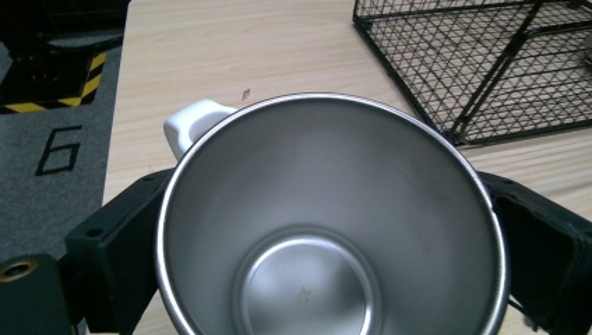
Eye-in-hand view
What's the camera's distance to the spot at pixel <49, 62>, in inches? 46.4
So how far away from us is the spot at pixel <7, 208> in this picture, in inches? 34.4
Let me know the depth of the spot at pixel <148, 18>. (Unit: inches) 13.6
Who's closer to the camera, the spot at pixel <134, 63> or the spot at pixel <561, 320>? spot at pixel <561, 320>
depth of the spot at pixel <282, 60>
(Unit: inches) 12.0
